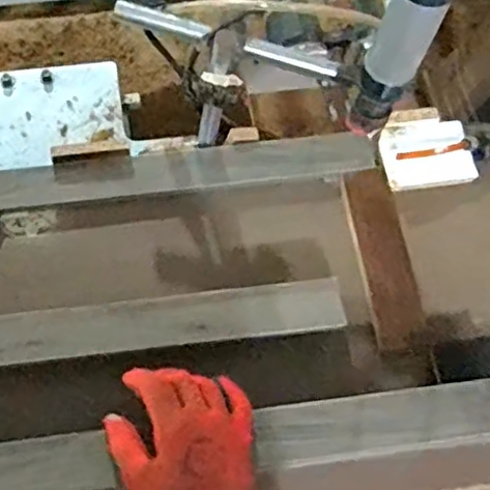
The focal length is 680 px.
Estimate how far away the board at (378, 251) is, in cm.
71.6
